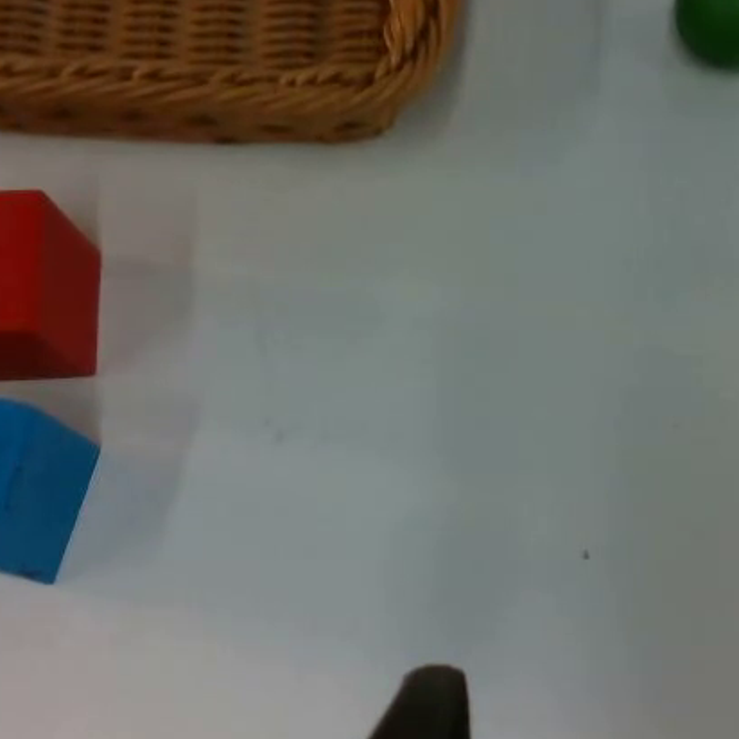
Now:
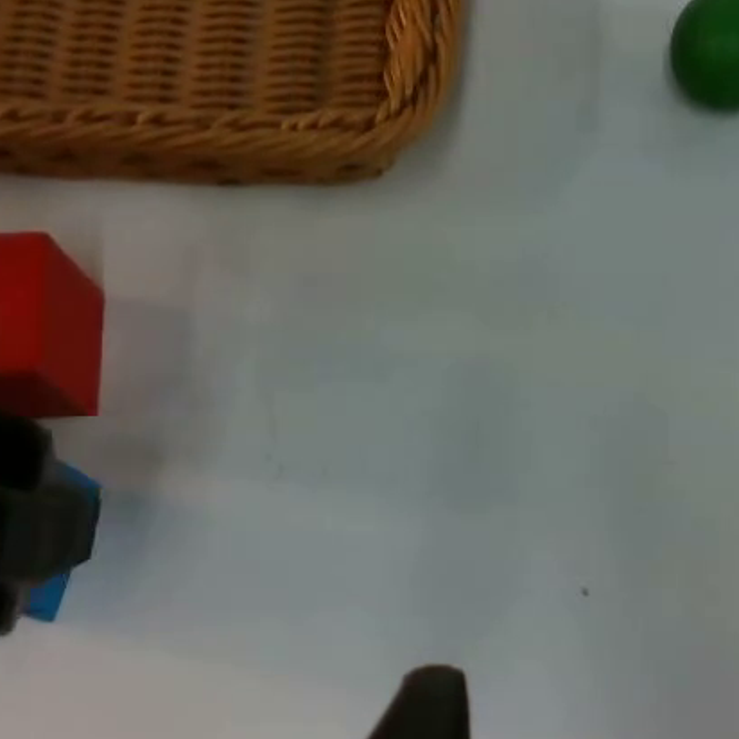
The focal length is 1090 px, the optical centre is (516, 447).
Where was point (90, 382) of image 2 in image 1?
[87, 342]
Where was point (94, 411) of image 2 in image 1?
[91, 371]
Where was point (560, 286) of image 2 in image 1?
[562, 247]
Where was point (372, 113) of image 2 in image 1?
[371, 69]
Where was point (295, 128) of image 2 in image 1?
[293, 83]
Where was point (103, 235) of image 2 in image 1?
[99, 194]
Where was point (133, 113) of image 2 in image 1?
[129, 69]
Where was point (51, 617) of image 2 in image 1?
[50, 580]
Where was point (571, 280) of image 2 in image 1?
[573, 242]
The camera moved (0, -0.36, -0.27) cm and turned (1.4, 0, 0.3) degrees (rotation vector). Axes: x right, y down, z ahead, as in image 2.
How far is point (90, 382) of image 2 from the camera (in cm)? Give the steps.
Match in image 1: (87, 342)
Lens distortion: small
With the camera's turn undone = (87, 342) rotated by (-1.4, 0, -0.3) degrees = (87, 371)
Parallax in y = 371 - 382 = -11 px
Pixels from centre = 371 - 447 = -76 px
Depth = (focal length · move down - pixels from centre · move ahead) / parallax = (1090 · (-0.36) - (-76) · (-0.27)) / (-11) = (-392.4 - 20.52) / (-11) = -412.92 / (-11) = 37.5 cm
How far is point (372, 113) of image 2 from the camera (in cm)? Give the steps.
Match in image 1: (371, 69)
Lens distortion: small
With the camera's turn undone = (371, 69) rotated by (-1.4, 0, -0.3) degrees = (370, 99)
Parallax in y = 99 - 113 = -14 px
Pixels from centre = 99 - 447 = -348 px
Depth = (focal length · move down - pixels from centre · move ahead) / parallax = (1090 · (-0.36) - (-348) · (-0.27)) / (-14) = (-392.4 - 93.96) / (-14) = -486.36 / (-14) = 34.7 cm
